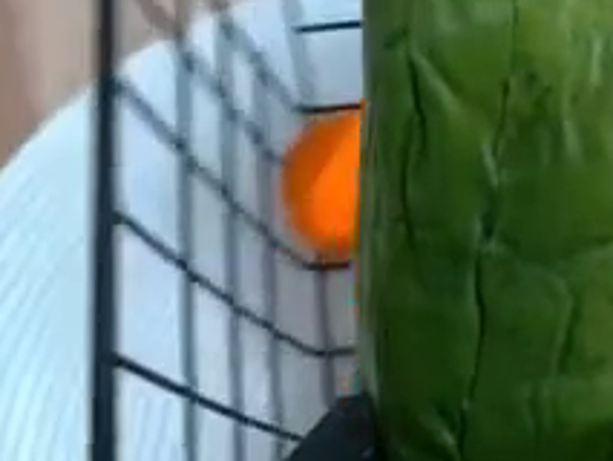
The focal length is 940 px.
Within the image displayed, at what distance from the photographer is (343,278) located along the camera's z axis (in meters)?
0.30

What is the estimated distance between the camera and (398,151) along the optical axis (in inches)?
3.32

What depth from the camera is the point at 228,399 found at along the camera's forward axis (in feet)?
0.97

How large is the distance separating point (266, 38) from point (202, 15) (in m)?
0.03

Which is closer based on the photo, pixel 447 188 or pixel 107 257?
pixel 447 188

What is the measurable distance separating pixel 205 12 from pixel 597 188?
0.933 feet

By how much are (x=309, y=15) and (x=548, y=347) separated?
274 millimetres

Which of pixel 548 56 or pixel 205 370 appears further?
pixel 205 370

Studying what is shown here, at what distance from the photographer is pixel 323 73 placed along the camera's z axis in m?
0.34

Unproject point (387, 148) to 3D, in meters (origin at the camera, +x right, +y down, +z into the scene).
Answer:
(0.008, -0.007, 0.085)

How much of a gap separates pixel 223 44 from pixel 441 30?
0.886ft

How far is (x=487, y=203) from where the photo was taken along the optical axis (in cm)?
8.2

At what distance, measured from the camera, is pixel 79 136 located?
0.33 metres

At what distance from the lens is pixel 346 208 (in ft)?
0.91

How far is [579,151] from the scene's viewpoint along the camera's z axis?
0.08 meters

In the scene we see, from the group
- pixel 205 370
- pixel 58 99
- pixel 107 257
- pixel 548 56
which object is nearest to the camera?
pixel 548 56

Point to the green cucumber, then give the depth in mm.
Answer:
(513,128), 80 mm

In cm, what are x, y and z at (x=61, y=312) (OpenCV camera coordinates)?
(-7.8, 2.7, 31.1)
